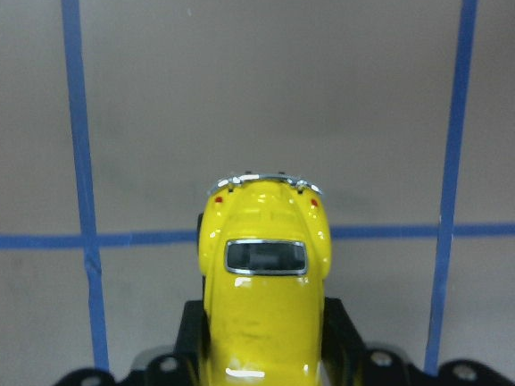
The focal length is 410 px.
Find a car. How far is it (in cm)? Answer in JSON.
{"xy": [263, 240], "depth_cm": 13.2}
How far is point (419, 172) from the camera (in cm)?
27.4
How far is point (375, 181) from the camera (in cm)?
27.3
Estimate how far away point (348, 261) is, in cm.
28.4
